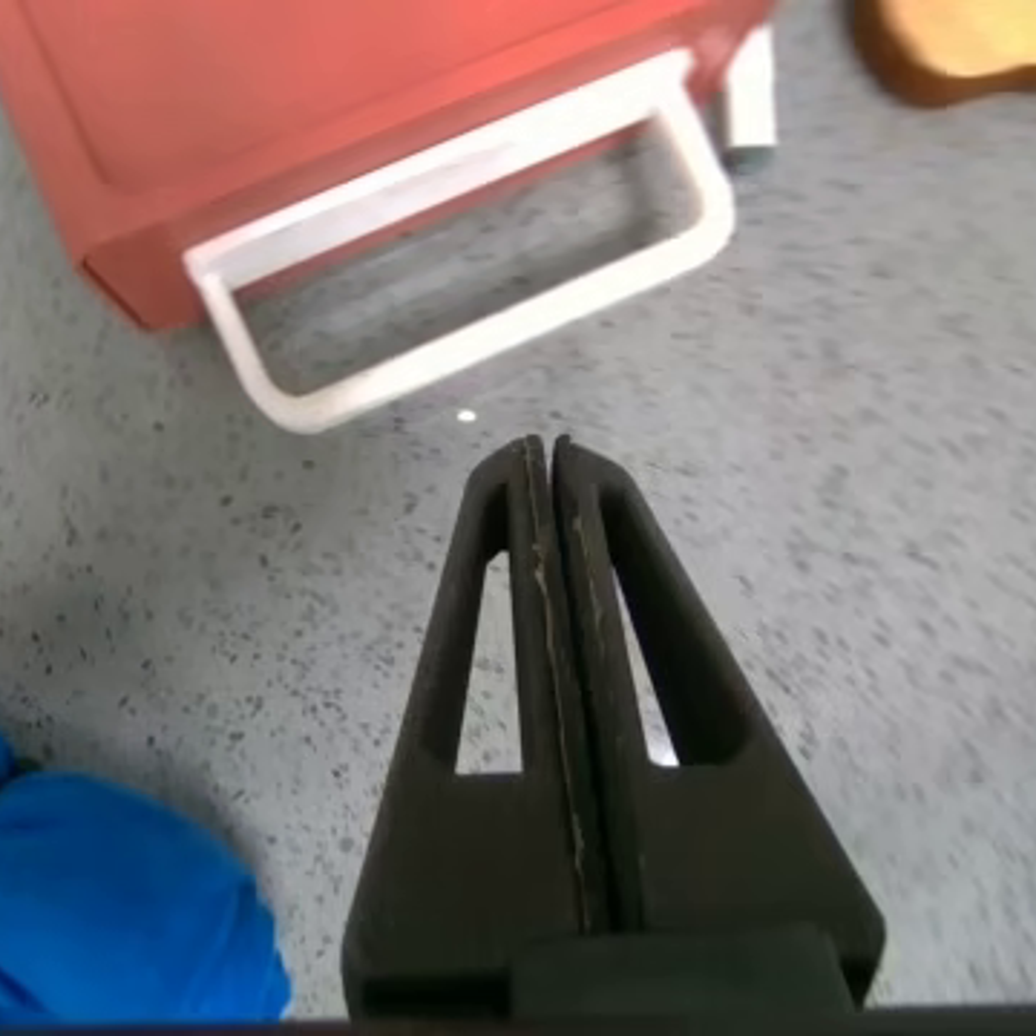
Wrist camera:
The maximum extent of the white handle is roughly 14.9 centimeters.
